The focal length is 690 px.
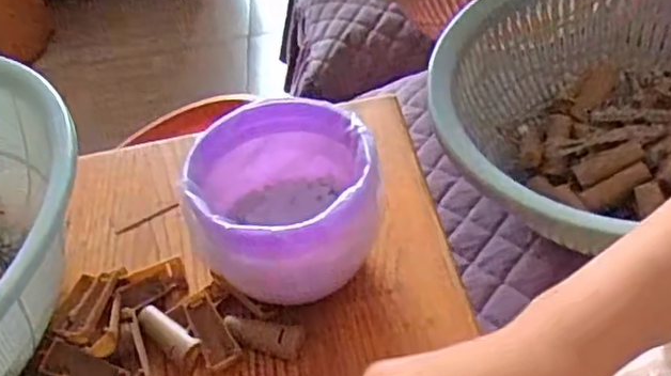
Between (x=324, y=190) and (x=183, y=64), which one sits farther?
(x=183, y=64)

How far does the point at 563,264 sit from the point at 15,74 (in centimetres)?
41.4

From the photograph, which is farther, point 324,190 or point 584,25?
point 584,25

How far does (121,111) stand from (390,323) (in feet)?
4.742

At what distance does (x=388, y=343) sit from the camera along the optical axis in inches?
15.89

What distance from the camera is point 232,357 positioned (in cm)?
39.8

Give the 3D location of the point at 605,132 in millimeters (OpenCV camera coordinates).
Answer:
(207, -42, 554)

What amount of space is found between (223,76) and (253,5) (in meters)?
0.211

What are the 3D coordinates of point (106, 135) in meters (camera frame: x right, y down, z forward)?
(-0.588, -0.136, 1.746)

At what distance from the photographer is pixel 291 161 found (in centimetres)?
45.5

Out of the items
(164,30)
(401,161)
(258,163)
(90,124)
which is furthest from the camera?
(90,124)

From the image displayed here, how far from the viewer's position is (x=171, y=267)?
0.445m

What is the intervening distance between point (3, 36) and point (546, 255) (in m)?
1.410

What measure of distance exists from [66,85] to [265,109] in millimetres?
1380

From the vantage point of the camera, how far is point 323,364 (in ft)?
1.292

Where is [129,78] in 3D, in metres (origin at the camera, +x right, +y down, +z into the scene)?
(-0.496, -0.264, 1.647)

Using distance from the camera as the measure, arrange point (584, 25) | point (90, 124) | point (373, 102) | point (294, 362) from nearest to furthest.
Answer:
point (294, 362) → point (373, 102) → point (584, 25) → point (90, 124)

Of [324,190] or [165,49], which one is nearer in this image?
[324,190]

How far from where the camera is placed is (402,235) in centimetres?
45.9

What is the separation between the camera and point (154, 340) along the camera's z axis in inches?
16.17

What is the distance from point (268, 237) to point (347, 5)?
54.8 cm

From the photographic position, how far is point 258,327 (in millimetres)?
408

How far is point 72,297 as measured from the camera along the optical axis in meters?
0.439
